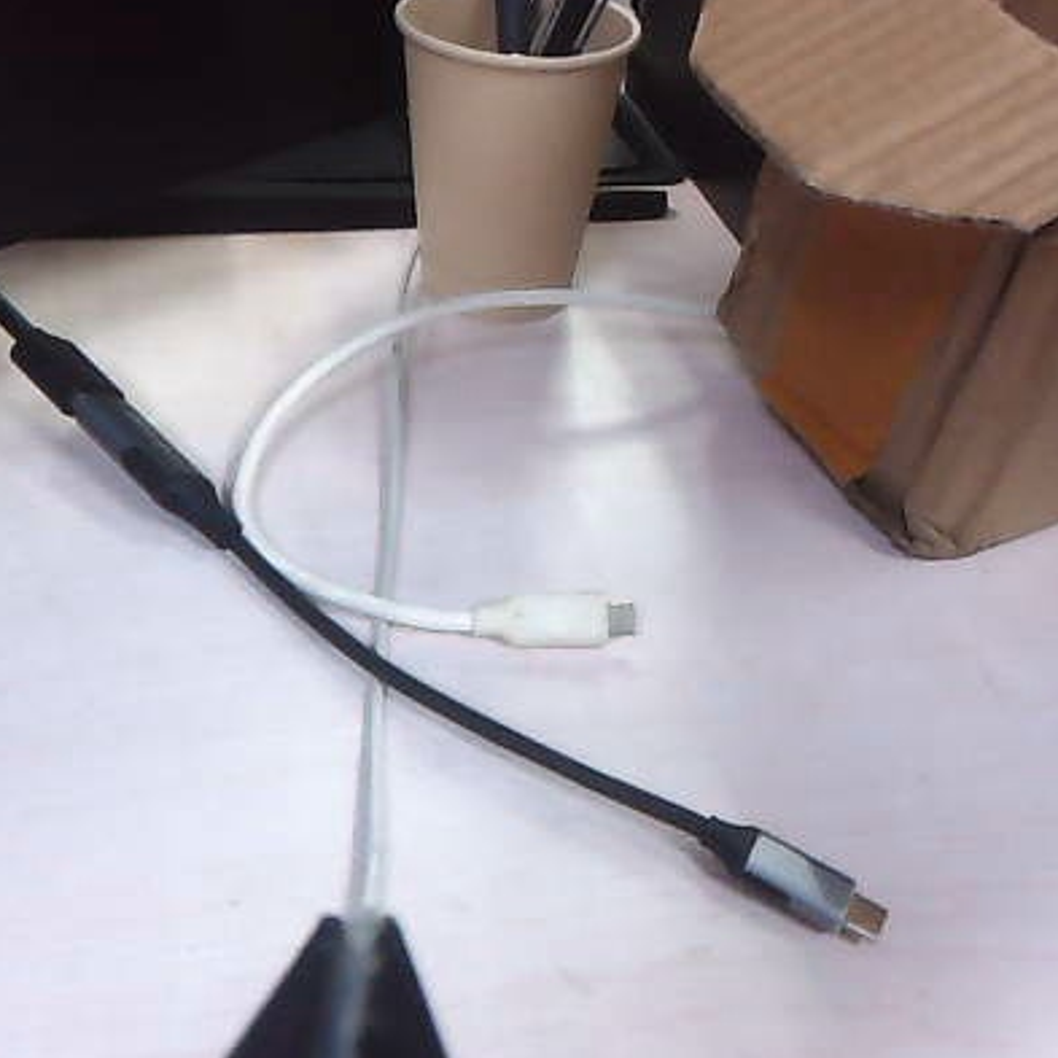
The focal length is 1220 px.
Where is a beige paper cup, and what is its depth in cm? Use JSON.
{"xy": [510, 127], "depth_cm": 36.0}
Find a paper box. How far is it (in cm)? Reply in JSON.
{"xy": [1018, 68], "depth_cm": 24.1}
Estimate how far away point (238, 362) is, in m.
0.386
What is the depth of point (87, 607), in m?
0.295
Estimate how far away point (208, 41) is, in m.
0.363
